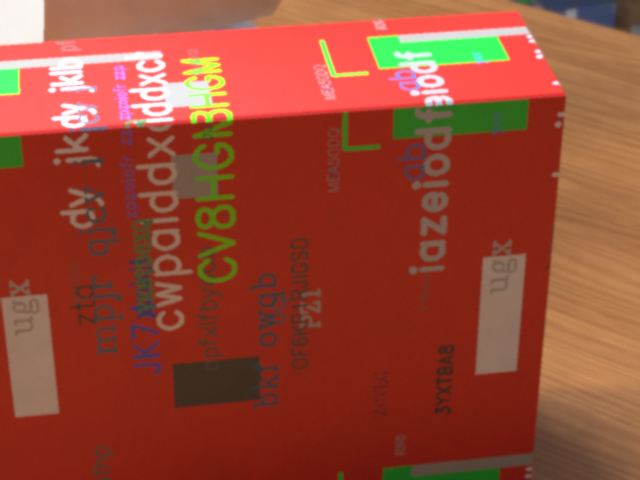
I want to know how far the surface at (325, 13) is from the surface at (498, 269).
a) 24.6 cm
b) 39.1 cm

b

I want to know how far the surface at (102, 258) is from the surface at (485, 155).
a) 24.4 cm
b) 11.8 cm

b

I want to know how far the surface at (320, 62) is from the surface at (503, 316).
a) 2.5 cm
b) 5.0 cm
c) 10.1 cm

c

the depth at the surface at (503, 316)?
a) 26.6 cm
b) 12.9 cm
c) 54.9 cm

c

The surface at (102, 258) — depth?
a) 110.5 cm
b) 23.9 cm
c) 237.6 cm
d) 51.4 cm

d

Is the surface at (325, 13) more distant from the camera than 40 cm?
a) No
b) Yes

b

